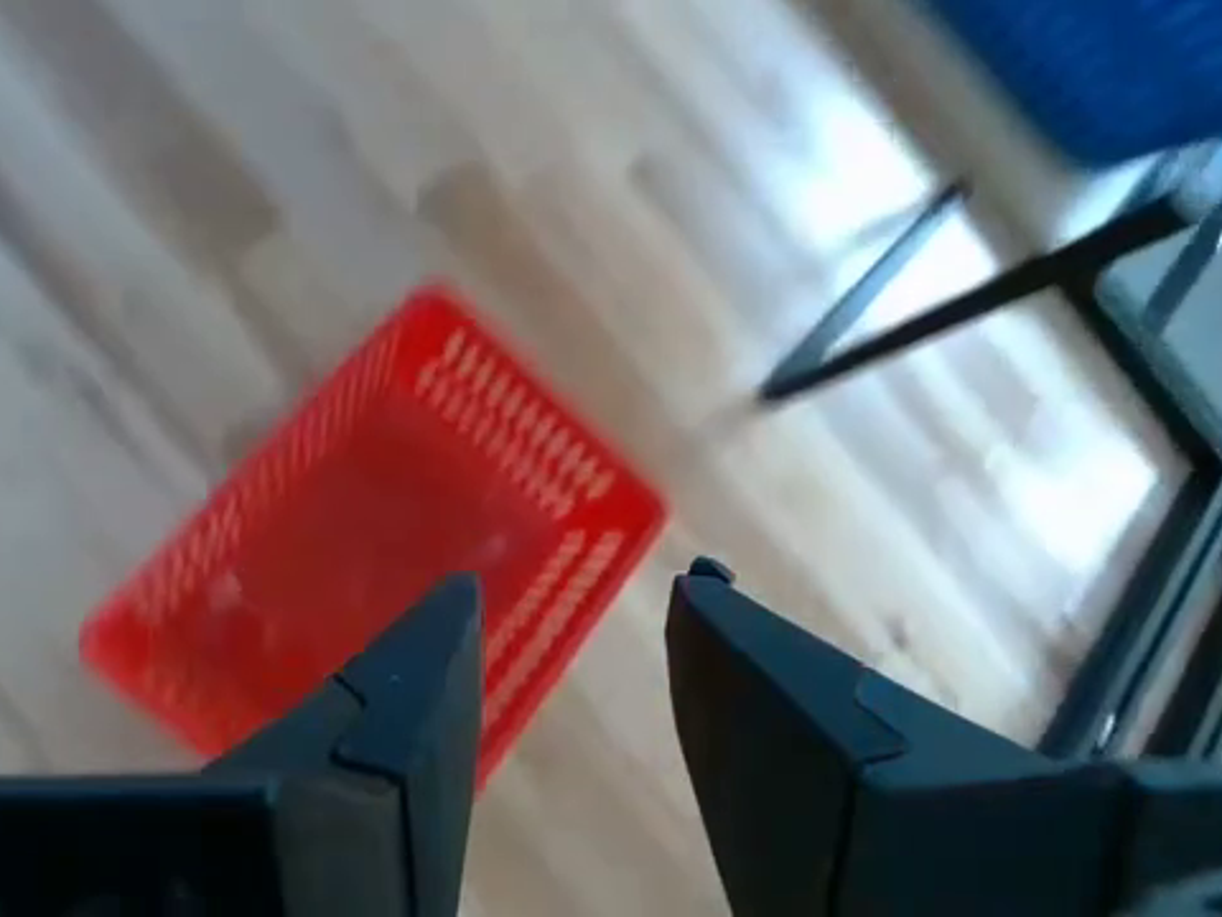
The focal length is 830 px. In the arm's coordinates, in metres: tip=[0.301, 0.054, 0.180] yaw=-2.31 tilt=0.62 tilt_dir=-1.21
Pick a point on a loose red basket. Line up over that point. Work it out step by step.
Loose red basket: pixel (360, 551)
Going straight down, the gripper lands at: (361, 609)
Error right in the image ≈ -0.001 m
Error up in the image ≈ 0.021 m
Image right, in the arm's axes = (cos(yaw), sin(yaw)) = (cos(-2.31), sin(-2.31)) = (-0.674, -0.739)
Image up, in the arm's axes = (-sin(yaw), cos(yaw)) = (0.739, -0.674)
Move = error right · image right + error up · image up = -0.001 · (-0.674, -0.739) + 0.021 · (0.739, -0.674) = (0.016, -0.013) m
New position = tip + move = (0.301, 0.054) + (0.016, -0.013) = (0.317, 0.041) m
Distance to move = √(0.016² + (-0.013)²) = 0.021 m
Already lined up (within 0.02 m)? 0.021 ≥ 0.02, so no
